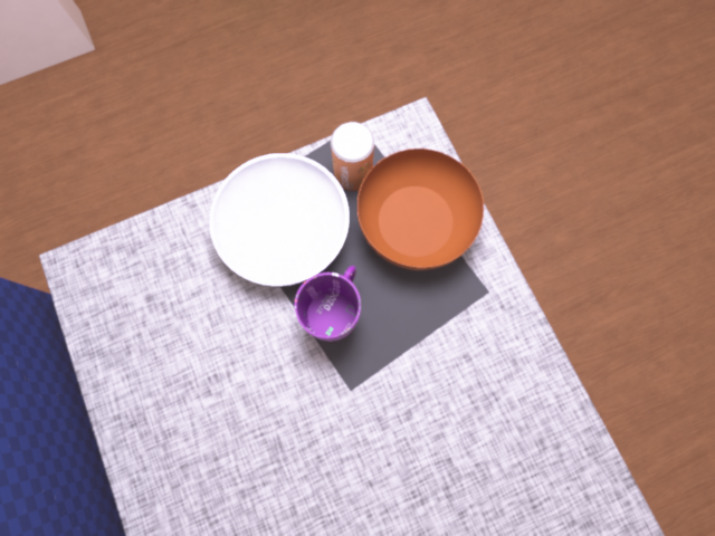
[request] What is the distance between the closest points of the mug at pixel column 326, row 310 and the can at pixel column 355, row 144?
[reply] approx. 6 inches
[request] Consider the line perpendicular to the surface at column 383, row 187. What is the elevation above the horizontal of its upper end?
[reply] approx. 43 degrees
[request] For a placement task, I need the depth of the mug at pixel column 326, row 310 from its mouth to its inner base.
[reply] approx. 4 inches
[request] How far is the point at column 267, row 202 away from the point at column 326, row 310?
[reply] approx. 8 inches
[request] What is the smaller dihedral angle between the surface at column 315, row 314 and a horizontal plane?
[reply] approx. 0 degrees
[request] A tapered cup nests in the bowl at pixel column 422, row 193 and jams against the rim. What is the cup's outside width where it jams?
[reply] approx. 8 inches
